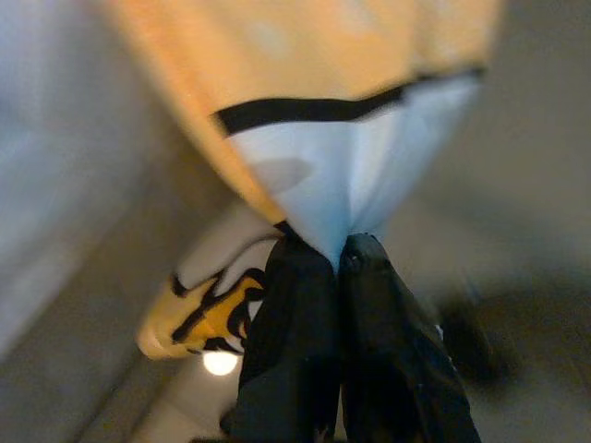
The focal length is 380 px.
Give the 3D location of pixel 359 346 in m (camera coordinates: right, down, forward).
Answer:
(0.010, 0.020, 0.063)

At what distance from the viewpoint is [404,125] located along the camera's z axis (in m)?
0.096

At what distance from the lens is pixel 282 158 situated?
7.4 centimetres

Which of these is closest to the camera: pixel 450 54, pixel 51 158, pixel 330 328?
pixel 330 328

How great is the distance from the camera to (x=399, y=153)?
9.5cm

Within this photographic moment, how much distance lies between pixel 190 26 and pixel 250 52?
0.012 meters

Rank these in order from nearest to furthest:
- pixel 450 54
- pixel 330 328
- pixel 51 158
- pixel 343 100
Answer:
pixel 330 328, pixel 343 100, pixel 450 54, pixel 51 158

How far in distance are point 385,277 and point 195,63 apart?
2.09 inches

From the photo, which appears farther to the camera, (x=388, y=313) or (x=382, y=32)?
(x=382, y=32)

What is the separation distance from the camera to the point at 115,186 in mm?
171

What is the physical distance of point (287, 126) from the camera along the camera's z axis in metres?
0.074

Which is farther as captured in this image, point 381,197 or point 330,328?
point 381,197

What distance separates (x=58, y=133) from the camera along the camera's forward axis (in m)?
0.140

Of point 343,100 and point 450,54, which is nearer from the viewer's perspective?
point 343,100

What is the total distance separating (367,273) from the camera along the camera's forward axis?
0.071 meters

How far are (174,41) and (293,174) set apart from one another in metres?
0.033

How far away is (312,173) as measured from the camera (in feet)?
0.252

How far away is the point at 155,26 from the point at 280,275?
51mm

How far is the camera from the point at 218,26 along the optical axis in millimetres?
70

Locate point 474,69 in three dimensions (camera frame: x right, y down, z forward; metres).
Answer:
(0.053, -0.046, 0.113)

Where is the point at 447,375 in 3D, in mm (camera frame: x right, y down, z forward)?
(24, 25, 61)

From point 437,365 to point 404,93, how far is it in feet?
0.218
